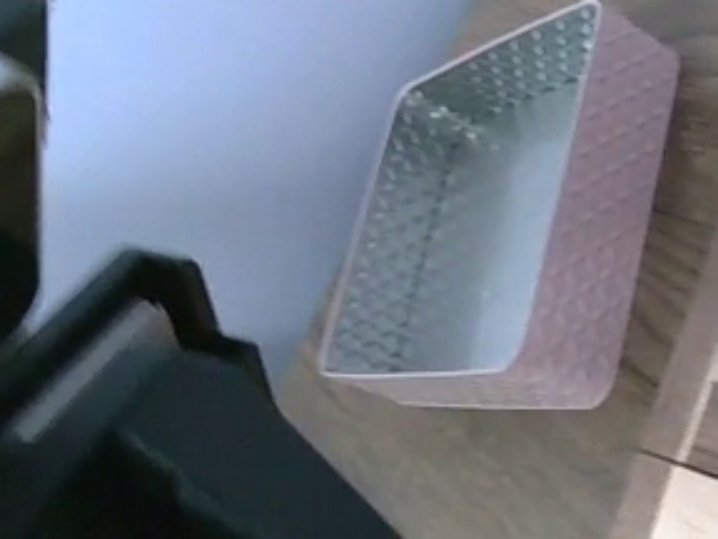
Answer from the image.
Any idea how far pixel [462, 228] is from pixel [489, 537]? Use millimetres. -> 183 millimeters
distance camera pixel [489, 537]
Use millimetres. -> 423 millimeters
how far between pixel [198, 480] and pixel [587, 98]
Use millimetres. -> 305 millimeters
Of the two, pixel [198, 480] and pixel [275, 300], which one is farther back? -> pixel [275, 300]
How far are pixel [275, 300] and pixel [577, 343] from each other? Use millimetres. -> 378 millimeters
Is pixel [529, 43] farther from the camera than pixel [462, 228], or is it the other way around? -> pixel [462, 228]
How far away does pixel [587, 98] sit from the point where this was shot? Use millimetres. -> 397 millimeters
